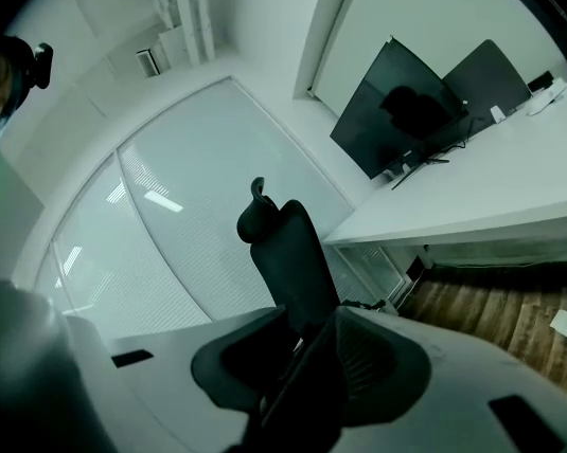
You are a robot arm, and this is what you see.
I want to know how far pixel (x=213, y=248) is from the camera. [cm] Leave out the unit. 95.9
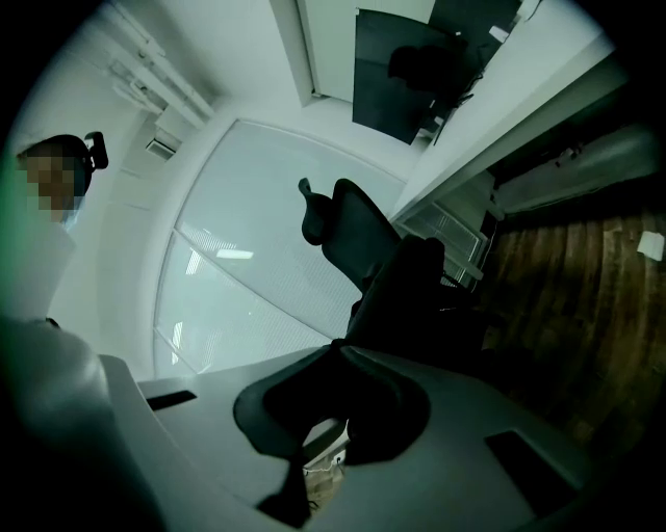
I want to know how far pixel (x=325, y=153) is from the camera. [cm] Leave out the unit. 100.3
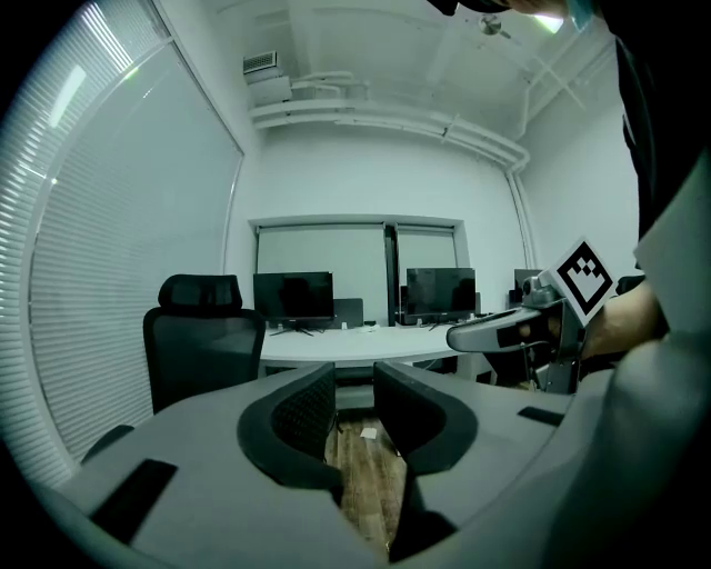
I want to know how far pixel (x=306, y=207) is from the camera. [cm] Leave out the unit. 152.1
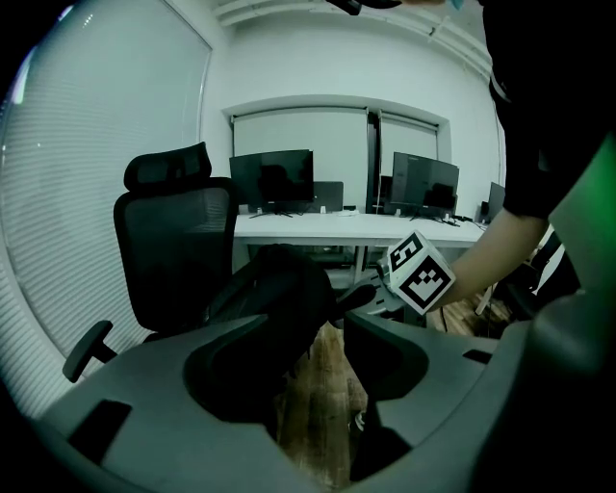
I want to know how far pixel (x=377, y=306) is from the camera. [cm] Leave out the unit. 18.6
